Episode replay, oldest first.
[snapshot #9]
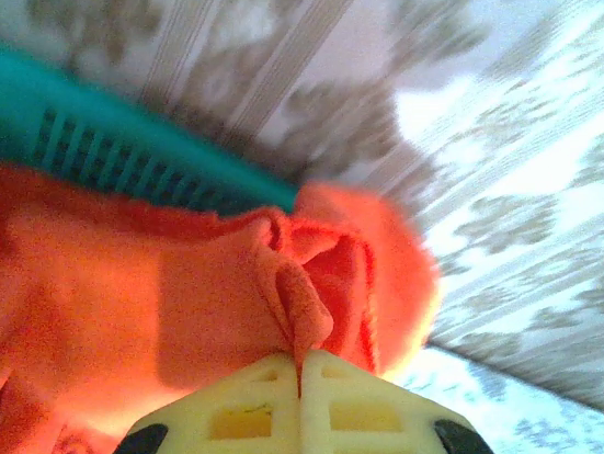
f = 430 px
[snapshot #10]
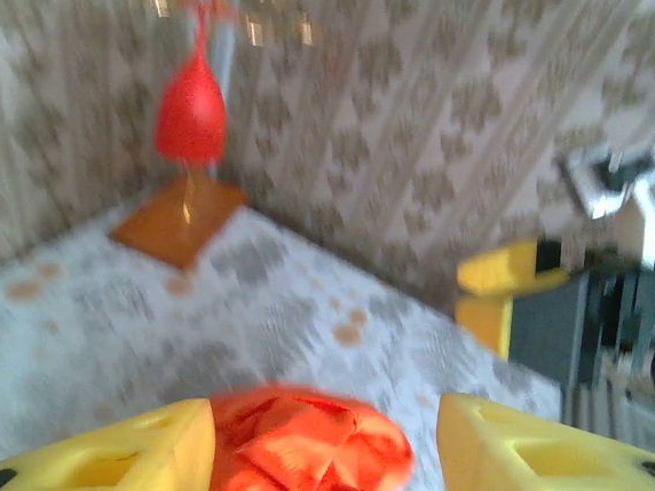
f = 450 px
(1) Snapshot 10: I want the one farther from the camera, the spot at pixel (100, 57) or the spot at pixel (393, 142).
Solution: The spot at pixel (393, 142)
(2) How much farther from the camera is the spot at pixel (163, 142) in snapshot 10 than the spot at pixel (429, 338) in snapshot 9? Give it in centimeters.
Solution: 9.2 centimeters
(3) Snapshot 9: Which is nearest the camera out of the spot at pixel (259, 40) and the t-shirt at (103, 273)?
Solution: The t-shirt at (103, 273)
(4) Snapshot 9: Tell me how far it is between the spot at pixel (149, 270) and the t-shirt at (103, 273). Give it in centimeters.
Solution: About 2.2 centimeters
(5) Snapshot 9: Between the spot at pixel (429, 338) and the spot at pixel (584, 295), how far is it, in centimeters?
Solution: About 14.1 centimeters
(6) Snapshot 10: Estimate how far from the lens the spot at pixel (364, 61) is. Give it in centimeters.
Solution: About 61.9 centimeters
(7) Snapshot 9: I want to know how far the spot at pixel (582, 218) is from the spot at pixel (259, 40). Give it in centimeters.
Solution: About 23.7 centimeters
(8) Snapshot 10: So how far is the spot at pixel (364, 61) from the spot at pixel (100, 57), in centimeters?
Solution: About 33.9 centimeters
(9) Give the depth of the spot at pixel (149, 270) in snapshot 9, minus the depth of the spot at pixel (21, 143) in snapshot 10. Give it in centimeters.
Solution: -33.2 centimeters
